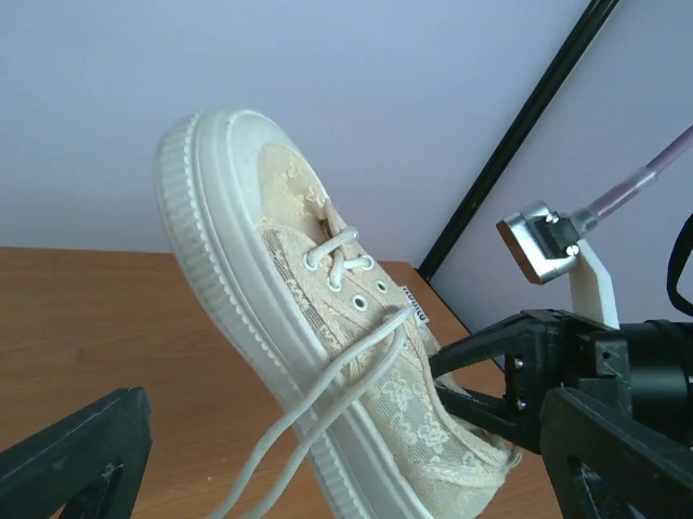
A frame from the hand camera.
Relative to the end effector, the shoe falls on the left.
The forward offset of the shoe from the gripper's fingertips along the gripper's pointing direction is 3.3in.
